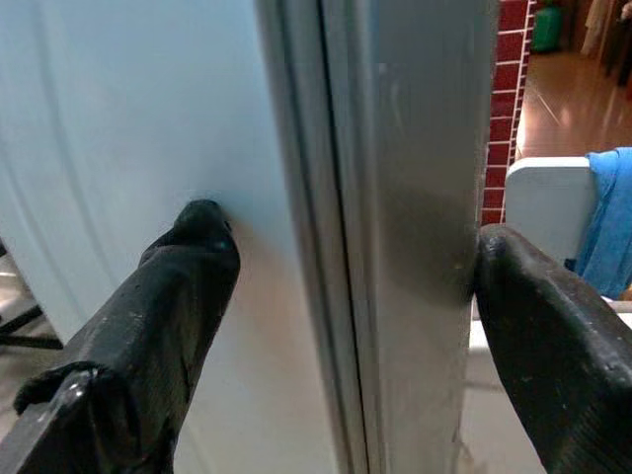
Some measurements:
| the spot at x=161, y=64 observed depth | 3.2 inches |
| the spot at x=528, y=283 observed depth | 2.8 inches |
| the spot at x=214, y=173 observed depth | 3.5 inches |
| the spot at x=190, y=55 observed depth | 3.0 inches |
